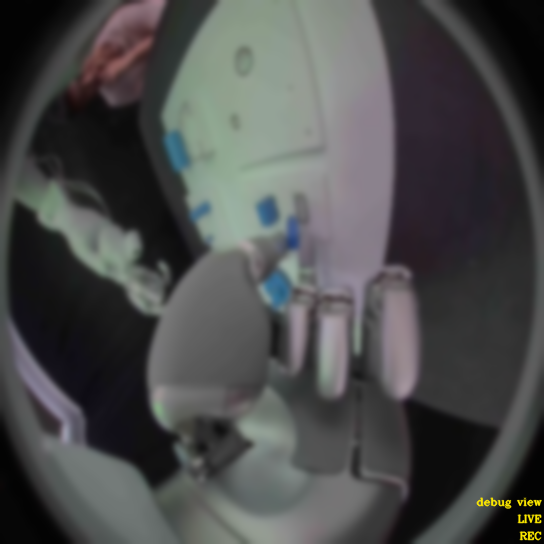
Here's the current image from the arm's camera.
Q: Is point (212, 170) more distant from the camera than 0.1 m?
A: yes
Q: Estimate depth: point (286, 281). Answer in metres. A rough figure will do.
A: 0.22
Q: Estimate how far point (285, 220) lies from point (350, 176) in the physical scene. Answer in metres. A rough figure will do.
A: 0.08
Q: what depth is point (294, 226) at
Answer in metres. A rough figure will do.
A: 0.14
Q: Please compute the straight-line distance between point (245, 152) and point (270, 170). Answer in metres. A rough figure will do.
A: 0.03
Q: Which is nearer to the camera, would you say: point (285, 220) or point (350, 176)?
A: point (350, 176)
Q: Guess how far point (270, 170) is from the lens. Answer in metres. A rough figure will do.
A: 0.15
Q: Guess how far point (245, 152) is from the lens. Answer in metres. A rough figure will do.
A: 0.14
